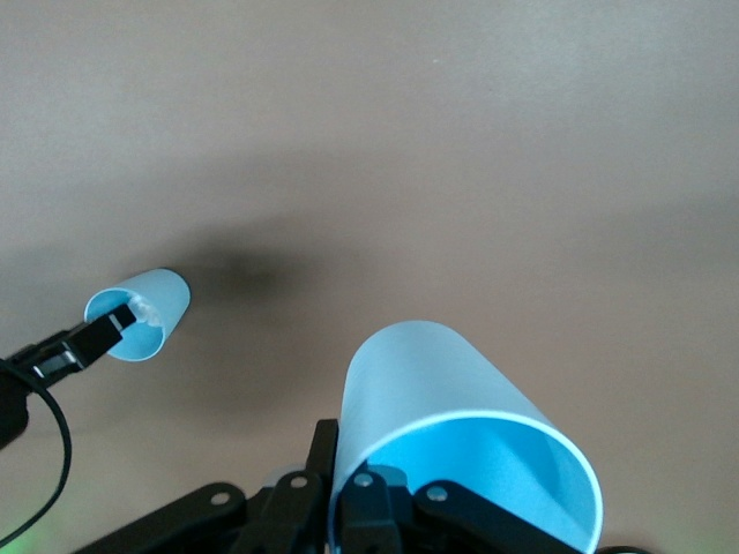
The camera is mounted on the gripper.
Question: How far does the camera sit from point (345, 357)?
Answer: Looks like 51.1 cm.

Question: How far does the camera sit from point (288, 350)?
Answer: Looks like 51.3 cm.

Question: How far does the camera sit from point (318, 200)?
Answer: Looks like 44.6 cm.

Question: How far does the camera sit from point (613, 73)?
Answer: Looks like 38.8 cm.

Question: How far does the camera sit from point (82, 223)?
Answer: Looks like 47.0 cm.

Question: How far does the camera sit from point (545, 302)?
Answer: Looks like 47.2 cm.

